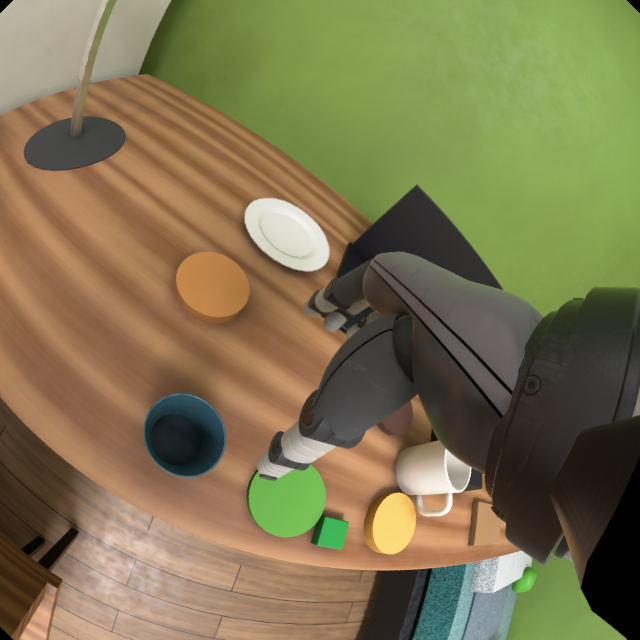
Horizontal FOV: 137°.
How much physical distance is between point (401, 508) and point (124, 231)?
561mm

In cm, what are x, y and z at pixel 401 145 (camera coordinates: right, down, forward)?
(24.6, -52.6, 66.1)

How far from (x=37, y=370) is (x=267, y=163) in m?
0.618

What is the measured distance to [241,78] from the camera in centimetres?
58.7

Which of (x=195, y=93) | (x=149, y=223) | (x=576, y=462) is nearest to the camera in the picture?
(x=576, y=462)

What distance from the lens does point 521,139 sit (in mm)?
507

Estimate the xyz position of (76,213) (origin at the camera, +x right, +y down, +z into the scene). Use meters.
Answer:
(-0.338, -0.148, 0.239)

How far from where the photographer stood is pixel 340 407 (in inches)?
3.35

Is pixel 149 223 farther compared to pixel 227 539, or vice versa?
pixel 149 223

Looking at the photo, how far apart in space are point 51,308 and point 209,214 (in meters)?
0.281

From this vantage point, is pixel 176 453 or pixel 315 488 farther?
pixel 315 488

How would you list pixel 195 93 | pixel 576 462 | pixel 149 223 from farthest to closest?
pixel 195 93 > pixel 149 223 > pixel 576 462

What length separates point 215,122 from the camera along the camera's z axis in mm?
535

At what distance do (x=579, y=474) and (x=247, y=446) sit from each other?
0.990 feet

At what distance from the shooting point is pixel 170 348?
26.6 cm

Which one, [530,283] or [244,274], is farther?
[530,283]

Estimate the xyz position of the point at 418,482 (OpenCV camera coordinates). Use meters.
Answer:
(0.146, 0.242, 0.328)

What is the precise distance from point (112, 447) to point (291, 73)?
3.129ft

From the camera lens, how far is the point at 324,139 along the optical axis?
70.8cm

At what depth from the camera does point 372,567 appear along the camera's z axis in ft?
0.852

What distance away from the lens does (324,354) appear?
1.308 feet

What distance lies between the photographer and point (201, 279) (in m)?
0.309

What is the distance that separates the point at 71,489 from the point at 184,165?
1021 millimetres
